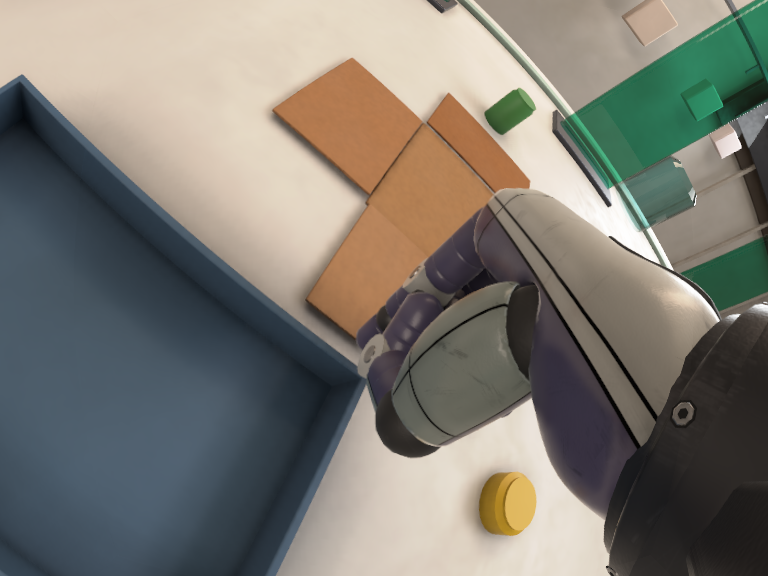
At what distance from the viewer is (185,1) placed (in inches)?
8.44

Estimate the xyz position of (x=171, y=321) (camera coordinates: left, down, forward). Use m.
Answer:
(0.090, 0.014, 0.150)

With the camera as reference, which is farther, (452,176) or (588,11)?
(588,11)

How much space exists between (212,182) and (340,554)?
197 mm

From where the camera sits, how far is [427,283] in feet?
0.479

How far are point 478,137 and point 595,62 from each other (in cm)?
219.4

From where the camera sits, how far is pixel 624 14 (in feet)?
4.652

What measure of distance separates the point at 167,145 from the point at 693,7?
2601 millimetres

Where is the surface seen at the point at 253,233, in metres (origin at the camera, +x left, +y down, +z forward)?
(0.067, -0.028, 0.194)

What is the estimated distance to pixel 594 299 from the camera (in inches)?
2.50

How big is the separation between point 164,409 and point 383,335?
0.306 ft

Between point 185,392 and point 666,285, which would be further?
point 185,392

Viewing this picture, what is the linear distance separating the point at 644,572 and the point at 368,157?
0.262m

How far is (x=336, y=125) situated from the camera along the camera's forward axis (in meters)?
0.252

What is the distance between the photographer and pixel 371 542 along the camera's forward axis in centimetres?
17.0

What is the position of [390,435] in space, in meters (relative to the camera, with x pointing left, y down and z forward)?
(-0.002, 0.040, 0.102)

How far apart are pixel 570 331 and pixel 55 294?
175mm

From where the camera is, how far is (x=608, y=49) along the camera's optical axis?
5.700 ft

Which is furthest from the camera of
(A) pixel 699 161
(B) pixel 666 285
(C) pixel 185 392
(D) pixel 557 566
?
(A) pixel 699 161

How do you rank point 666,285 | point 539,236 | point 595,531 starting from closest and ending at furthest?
point 666,285 < point 539,236 < point 595,531

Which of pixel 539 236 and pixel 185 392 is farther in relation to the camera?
pixel 185 392

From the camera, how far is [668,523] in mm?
33

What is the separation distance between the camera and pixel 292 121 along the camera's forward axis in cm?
22.9
